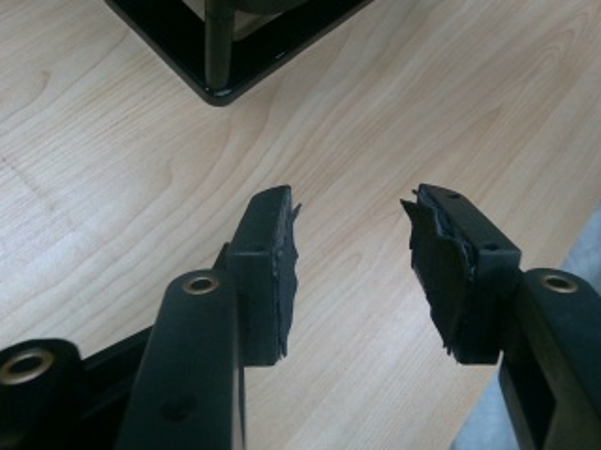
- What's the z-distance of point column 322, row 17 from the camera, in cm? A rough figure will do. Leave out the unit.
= 32
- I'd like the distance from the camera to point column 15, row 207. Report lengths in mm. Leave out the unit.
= 241
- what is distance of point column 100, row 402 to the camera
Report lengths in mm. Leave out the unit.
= 65
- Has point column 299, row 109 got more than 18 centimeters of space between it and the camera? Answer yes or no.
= yes
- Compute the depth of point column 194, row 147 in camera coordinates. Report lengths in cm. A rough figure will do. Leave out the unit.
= 27
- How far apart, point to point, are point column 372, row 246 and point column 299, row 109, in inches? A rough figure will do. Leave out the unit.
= 4
